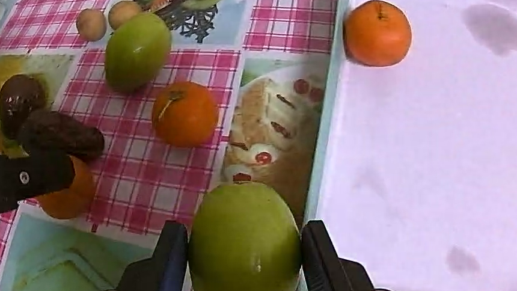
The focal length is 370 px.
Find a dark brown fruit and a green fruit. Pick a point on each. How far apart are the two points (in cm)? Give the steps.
Dark brown fruit: at (47, 131), depth ~ 19.6 cm
Green fruit: at (137, 49), depth ~ 20.8 cm
Difference in the image plane ~ 7.1 cm
Depth difference = 20.8 - 19.6 = 1.2 cm
Distance = sqrt(difference in the image plane**2 + depth difference**2) = sqrt(7.1**2 + 1.2**2) = 7.2 cm
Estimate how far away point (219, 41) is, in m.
0.24
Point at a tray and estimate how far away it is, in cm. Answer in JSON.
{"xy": [460, 177], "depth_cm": 17.0}
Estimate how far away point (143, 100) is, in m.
0.23
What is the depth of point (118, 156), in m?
0.21
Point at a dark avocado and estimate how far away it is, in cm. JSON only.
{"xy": [23, 93], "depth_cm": 21.4}
